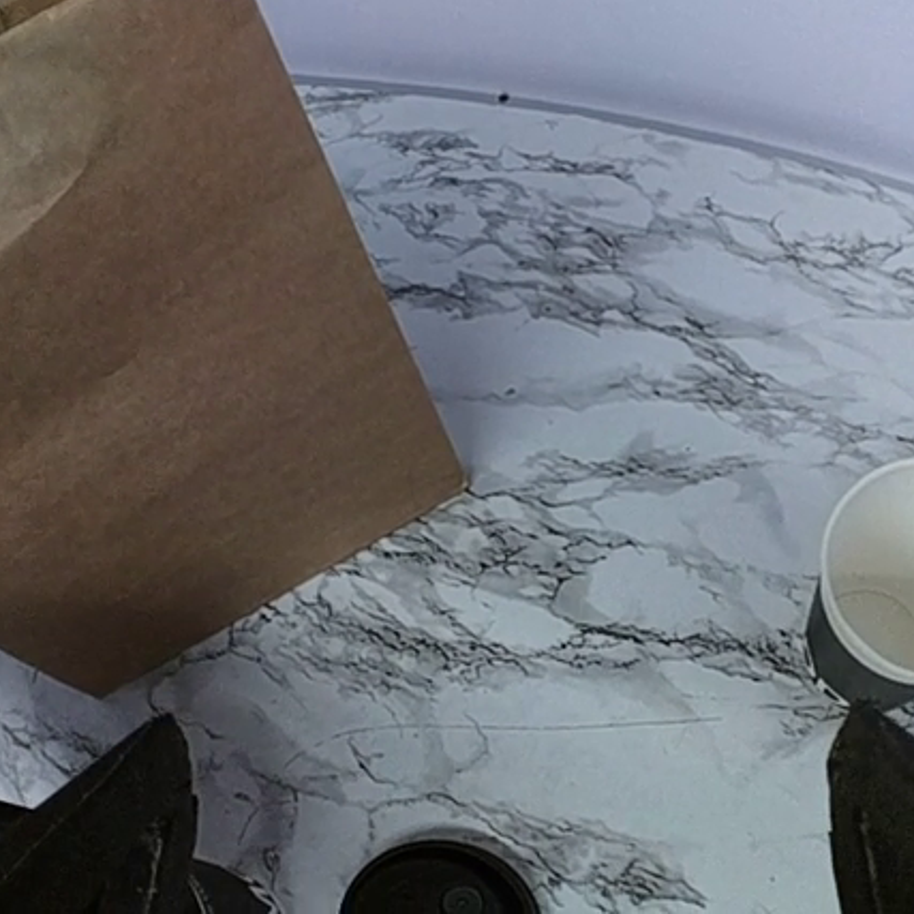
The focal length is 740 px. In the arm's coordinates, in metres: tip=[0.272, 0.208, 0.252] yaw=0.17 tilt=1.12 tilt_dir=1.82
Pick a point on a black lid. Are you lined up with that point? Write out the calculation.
Black lid: pixel (439, 876)
Going straight down, the gripper lands at: (604, 845)
Gap right in the image ~ -0.069 m
Gap up in the image ~ -0.013 m
Image right, in the arm's axes = (cos(yaw), sin(yaw)) = (cos(0.17), sin(0.17)) = (0.986, 0.169)
Image up, in the arm's axes = (-sin(yaw), cos(yaw)) = (-0.169, 0.986)
Move = gap right * image right + gap up * image up = -0.069 * (0.986, 0.169) + (-0.013) * (-0.169, 0.986) = (-0.066, -0.024) m
Target = tip + move = (0.272, 0.208) + (-0.066, -0.024) = (0.206, 0.184) m
Length of the move = sqrt((-0.066)**2 + (-0.024)**2) = 0.070 m
Lined up (within 0.02 m)? 0.070 >= 0.02, so no
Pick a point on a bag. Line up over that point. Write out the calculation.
Bag: pixel (133, 401)
Going straight down, the gripper lands at: (604, 845)
Gap right in the image ~ -0.159 m
Gap up in the image ~ 0.144 m
Image right, in the arm's axes = (cos(yaw), sin(yaw)) = (cos(0.17), sin(0.17)) = (0.986, 0.169)
Image up, in the arm's axes = (-sin(yaw), cos(yaw)) = (-0.169, 0.986)
Move = gap right * image right + gap up * image up = -0.159 * (0.986, 0.169) + 0.144 * (-0.169, 0.986) = (-0.181, 0.115) m
Target = tip + move = (0.272, 0.208) + (-0.181, 0.115) = (0.091, 0.323) m
Length of the move = sqrt((-0.181)**2 + 0.115**2) = 0.214 m
Already lined up (within 0.02 m)? 0.214 >= 0.02, so no
